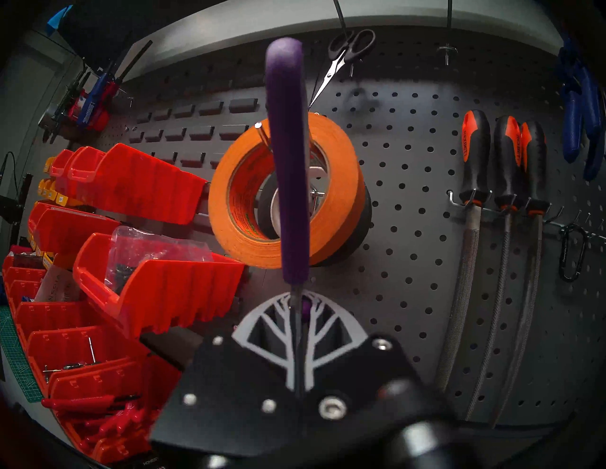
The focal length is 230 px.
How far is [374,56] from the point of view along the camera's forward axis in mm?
298

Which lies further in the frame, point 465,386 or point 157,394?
point 157,394

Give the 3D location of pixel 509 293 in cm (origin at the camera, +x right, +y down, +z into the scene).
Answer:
(20.8, 6.0, 19.4)

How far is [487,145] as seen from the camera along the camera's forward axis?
20.2cm

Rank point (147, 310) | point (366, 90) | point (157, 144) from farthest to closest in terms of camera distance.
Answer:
point (157, 144)
point (366, 90)
point (147, 310)

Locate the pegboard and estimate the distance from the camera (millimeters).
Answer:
[410, 196], 249 millimeters

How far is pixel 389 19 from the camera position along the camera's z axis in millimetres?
431

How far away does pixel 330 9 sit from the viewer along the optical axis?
1.614 feet

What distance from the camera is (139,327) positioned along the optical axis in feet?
0.571

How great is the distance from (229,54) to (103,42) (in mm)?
676

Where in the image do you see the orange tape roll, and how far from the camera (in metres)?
(245, 189), 0.190 metres

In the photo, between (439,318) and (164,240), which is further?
(164,240)

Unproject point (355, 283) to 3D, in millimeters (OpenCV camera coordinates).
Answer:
(63, 56, 252)

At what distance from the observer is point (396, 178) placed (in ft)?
0.844

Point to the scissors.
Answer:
[288,163]

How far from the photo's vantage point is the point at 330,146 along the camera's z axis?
14.8 centimetres

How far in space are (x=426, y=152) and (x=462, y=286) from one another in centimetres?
15.2

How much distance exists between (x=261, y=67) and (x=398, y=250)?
1.227ft

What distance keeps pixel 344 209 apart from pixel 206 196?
27.8 cm

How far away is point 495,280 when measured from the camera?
0.202 metres
